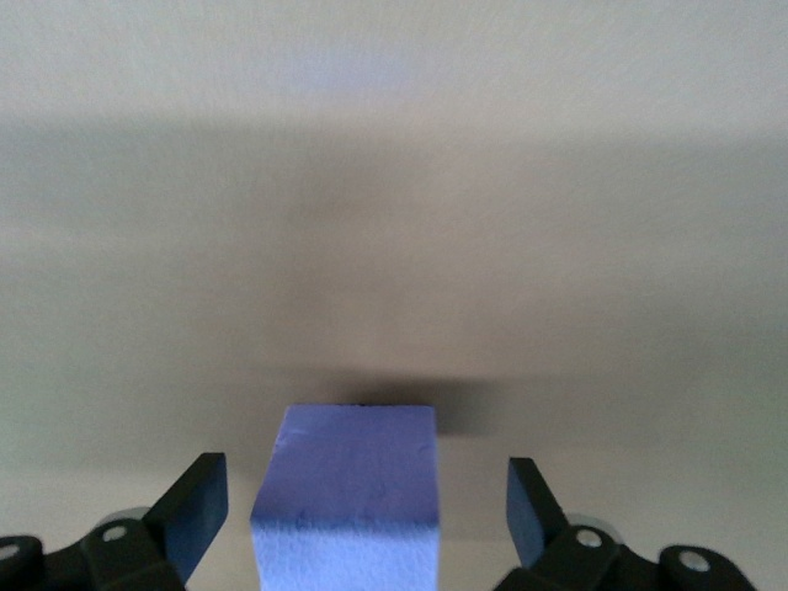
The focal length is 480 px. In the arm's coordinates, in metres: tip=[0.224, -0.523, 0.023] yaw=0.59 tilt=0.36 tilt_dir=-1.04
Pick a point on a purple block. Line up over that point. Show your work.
Purple block: pixel (346, 507)
Going straight down, the gripper lands at: (367, 481)
Offset right in the picture ≈ -0.004 m
Offset up in the picture ≈ 0.011 m, after correcting for the viewing angle (in raw pixels, the point is below the landing spot)
Picture right, in the arm's axes = (cos(yaw), sin(yaw)) = (cos(0.59), sin(0.59)) = (0.831, 0.556)
Picture up, in the arm's axes = (-sin(yaw), cos(yaw)) = (-0.556, 0.831)
Move = offset right · picture right + offset up · picture up = -0.004 · (0.831, 0.556) + 0.011 · (-0.556, 0.831) = (-0.009, 0.007) m
New position = tip + move = (0.224, -0.523) + (-0.009, 0.007) = (0.215, -0.516) m
Distance to move = √((-0.009)² + 0.007²) = 0.011 m
Lined up to begin with (within 0.02 m)? 0.011 < 0.02, so yes
